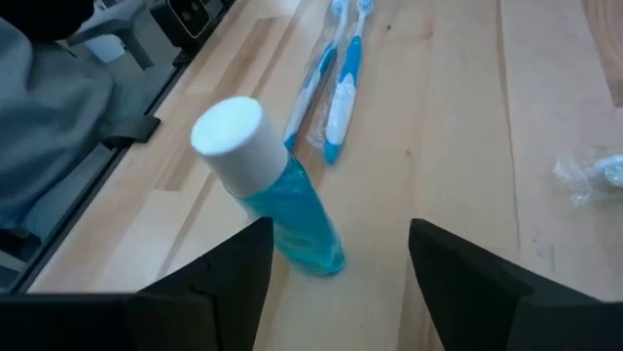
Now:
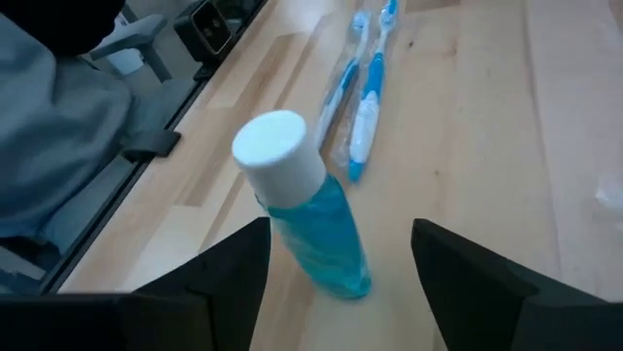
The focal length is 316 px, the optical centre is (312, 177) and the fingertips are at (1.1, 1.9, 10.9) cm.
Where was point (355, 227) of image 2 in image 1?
[322, 208]
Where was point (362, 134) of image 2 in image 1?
[338, 116]
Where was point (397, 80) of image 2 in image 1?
[374, 63]
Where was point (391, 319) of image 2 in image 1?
[363, 293]
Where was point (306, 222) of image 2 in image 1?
[272, 205]
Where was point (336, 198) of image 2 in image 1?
[300, 181]
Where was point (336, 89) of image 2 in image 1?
[314, 72]
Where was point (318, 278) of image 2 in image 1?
[291, 257]
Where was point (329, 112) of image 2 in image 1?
[307, 95]
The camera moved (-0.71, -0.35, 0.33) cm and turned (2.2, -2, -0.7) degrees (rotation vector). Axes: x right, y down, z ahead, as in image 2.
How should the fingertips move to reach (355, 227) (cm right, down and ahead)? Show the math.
Same point in image 1: (322, 208)
Lens distortion: small
Without the rotation = (322, 208) rotated by (-2.2, 2, 0.7) degrees = (333, 221)
Disparity in x = 333 - 355 = -22 px
Pixels from centre = 333 - 312 = 21 px
Depth = (focal length * move right - pixels from centre * move ahead) / disparity = (316 * (-0.71) - 21 * 0.33) / (-22) = (-224.36 - 6.93) / (-22) = -231.29 / (-22) = 10.5 cm
Right of the camera = (x - centre x) * depth / focal length = (355 - 312) * 10.5 / 316 = 1.4 cm
Down from the camera = (y - centre y) * depth / focal length = (227 - 177) * 10.5 / 316 = 1.7 cm
Offset = (right, down, depth) - fingertips = (1.4, 1.7, 10.5) - (1.1, 1.9, 10.9) = (0.3, -0.2, -0.4) cm
Is that point where the fingertips would close? yes
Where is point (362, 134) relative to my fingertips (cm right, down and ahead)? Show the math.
Same point in image 1: (338, 116)
Lens distortion: small
Without the rotation = (338, 116) rotated by (-2.2, 2, 0.7) degrees = (350, 129)
Disparity in x = 350 - 362 = -12 px
Pixels from centre = 350 - 312 = 38 px
Depth = (focal length * move right - pixels from centre * move ahead) / disparity = (316 * (-0.71) - 38 * 0.33) / (-12) = (-224.36 - 12.54) / (-12) = -236.9 / (-12) = 19.7 cm
Right of the camera = (x - centre x) * depth / focal length = (362 - 312) * 19.7 / 316 = 3.1 cm
Down from the camera = (y - centre y) * depth / focal length = (134 - 177) * 19.7 / 316 = -2.7 cm
Offset = (right, down, depth) - fingertips = (3.1, -2.7, 19.7) - (1.1, 1.9, 10.9) = (2.0, -4.6, 8.8) cm
Is that point where the fingertips would close? no
